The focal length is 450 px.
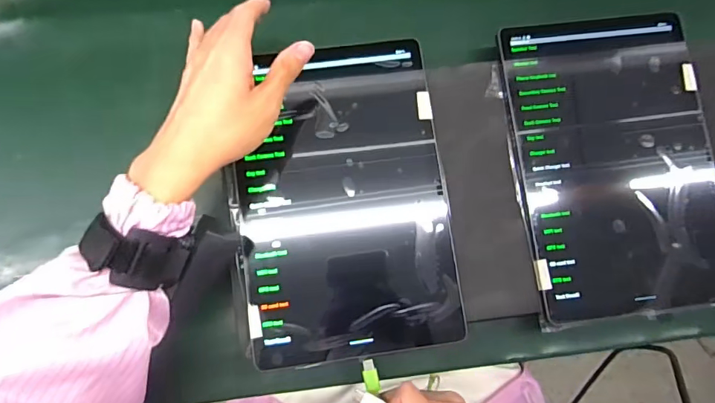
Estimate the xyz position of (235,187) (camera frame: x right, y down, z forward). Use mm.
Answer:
(-98, -11, 365)

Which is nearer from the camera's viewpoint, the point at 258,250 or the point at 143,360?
the point at 143,360

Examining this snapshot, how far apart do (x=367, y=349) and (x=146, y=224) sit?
18.7cm

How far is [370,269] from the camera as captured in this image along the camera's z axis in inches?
14.12

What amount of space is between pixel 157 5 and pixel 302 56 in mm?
228

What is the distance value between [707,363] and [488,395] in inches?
44.30

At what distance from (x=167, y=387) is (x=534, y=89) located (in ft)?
1.290

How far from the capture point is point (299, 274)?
0.357 meters

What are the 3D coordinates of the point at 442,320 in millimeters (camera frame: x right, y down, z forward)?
(67, 94, 358)

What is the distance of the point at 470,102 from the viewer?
396 mm

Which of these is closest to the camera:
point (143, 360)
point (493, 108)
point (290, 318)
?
point (143, 360)

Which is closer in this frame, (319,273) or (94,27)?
(319,273)

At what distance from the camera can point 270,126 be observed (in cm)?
31.7

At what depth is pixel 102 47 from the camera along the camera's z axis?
1.409ft

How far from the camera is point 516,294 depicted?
37.8 cm

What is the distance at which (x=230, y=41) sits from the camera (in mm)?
295

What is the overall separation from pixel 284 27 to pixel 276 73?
0.223 m

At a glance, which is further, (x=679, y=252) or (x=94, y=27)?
(x=94, y=27)

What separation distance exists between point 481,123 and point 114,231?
295 millimetres

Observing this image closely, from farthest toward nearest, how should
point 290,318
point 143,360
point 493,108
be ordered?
point 493,108 > point 290,318 > point 143,360

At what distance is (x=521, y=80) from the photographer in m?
0.391

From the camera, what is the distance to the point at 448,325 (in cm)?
35.8

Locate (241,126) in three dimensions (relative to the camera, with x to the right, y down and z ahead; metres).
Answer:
(-0.077, -0.050, 0.300)
